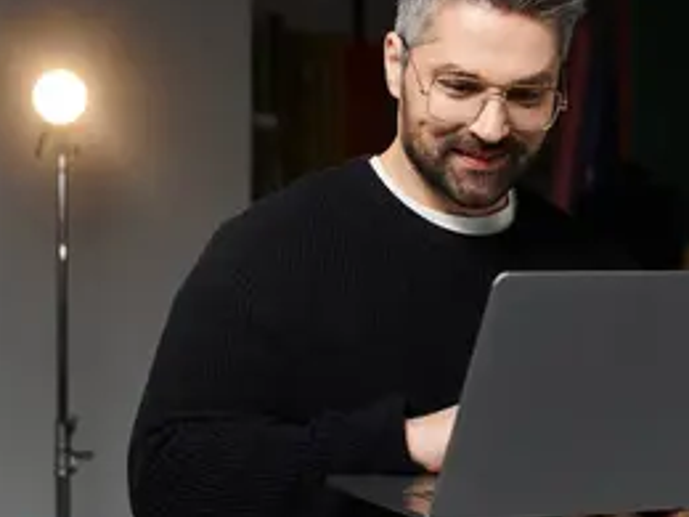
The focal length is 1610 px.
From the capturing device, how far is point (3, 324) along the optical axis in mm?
3668

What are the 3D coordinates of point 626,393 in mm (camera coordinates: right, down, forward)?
(195, 94, 1122)

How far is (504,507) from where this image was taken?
1.10 metres

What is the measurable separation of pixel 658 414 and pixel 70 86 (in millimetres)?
2560

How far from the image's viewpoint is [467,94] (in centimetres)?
133

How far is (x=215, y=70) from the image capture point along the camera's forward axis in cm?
397

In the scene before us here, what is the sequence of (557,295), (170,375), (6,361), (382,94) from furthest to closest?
(382,94)
(6,361)
(170,375)
(557,295)

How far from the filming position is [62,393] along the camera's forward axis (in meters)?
3.66

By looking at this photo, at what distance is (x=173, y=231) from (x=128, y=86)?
37 cm

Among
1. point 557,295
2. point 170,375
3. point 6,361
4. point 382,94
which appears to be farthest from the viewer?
point 382,94

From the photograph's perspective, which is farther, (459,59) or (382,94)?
(382,94)

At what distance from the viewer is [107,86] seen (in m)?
3.82

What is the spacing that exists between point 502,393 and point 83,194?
284 cm

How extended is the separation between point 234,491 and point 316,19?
3.22 meters

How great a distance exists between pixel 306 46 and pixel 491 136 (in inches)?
120

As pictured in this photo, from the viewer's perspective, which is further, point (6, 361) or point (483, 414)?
point (6, 361)

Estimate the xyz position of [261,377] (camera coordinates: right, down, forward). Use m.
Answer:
(-0.07, 0.10, 1.33)

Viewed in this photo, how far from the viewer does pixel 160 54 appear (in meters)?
3.89

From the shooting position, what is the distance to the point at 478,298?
1394 millimetres

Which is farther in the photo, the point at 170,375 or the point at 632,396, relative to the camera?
the point at 170,375

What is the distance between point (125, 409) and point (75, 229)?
447 mm

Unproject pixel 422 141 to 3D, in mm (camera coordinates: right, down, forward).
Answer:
(66, -98, 1357)

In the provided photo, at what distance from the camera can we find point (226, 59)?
13.1 ft
